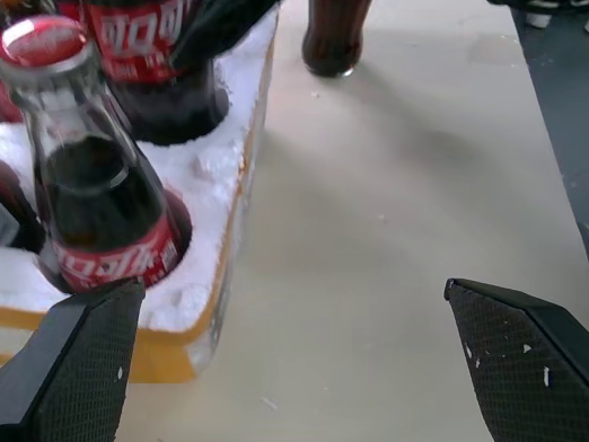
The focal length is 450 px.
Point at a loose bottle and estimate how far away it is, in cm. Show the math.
Location: (333, 31)
Endpoints: (307, 26), (363, 33)
Apparent span = sqrt((363 - 307)^2 + (33 - 26)^2) = 56 px
Real span: about 4.8 cm
Depth = focal length * real span / apparent span = 450 * 4.8 / 56 = 38.6 cm
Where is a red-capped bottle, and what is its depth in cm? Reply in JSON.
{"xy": [91, 202], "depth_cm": 14.7}
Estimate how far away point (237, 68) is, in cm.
25.0
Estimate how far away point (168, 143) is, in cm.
22.0
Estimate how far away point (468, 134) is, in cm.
36.3
